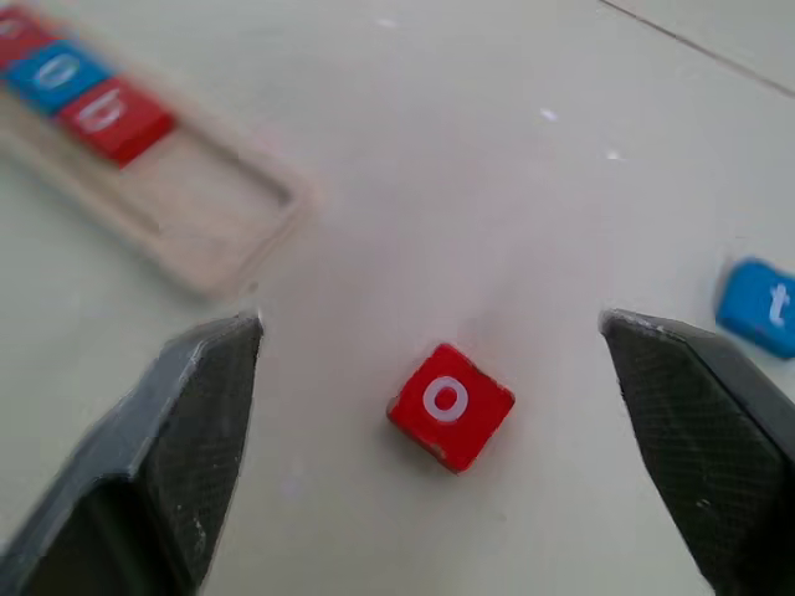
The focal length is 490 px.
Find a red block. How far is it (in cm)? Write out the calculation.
Location: (451, 406)
Endpoints: (411, 377), (488, 437)
Apparent size = √((488 − 411)² + (437 − 377)²) = 98 px
True size ≈ 3.0 cm
Distance from the camera = focal length × true size / apparent size = 490 × 3.0 / 98 = 15.0 cm
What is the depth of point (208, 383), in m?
0.073
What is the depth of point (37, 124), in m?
0.200
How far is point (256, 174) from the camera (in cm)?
20.1
